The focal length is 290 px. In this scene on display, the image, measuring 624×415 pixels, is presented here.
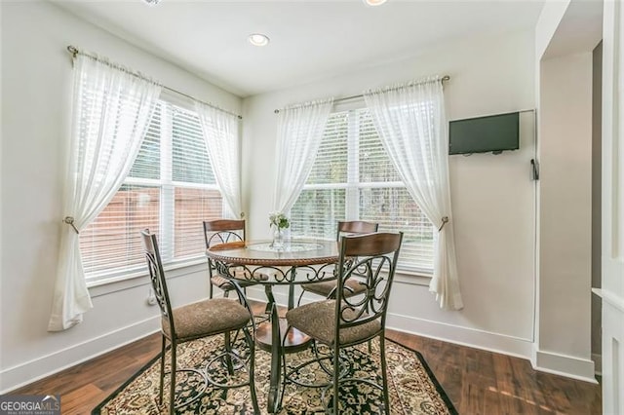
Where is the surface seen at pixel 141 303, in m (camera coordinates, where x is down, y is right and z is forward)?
(0.88, -1.56, 2.62)

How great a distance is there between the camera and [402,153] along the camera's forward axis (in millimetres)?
2707

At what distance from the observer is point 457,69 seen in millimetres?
2549

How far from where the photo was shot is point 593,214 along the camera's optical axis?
6.75 feet

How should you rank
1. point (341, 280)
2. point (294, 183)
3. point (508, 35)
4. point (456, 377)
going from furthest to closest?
point (294, 183) > point (508, 35) > point (456, 377) > point (341, 280)

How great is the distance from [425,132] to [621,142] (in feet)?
5.71

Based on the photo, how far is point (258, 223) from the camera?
3.69 meters

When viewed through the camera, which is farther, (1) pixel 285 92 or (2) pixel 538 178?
(1) pixel 285 92

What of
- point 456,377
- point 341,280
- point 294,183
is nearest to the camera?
point 341,280

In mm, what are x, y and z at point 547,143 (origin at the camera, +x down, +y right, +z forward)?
(-464, 1710, 2074)

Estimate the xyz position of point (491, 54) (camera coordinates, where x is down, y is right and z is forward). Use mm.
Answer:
(-1304, 1527, 2424)

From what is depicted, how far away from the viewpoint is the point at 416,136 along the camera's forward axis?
2646 millimetres

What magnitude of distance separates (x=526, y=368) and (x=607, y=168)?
6.03 ft

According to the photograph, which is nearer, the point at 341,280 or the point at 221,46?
the point at 341,280

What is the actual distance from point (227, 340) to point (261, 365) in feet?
1.14

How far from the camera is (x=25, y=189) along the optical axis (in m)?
1.92

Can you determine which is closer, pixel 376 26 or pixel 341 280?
pixel 341 280

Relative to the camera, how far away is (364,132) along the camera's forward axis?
3.02 metres

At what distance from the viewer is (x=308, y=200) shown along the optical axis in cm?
338

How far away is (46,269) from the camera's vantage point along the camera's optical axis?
2023 mm

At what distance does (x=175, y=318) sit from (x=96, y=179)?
4.50 feet

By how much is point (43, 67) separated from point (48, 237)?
1.19 metres

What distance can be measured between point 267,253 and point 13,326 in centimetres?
172
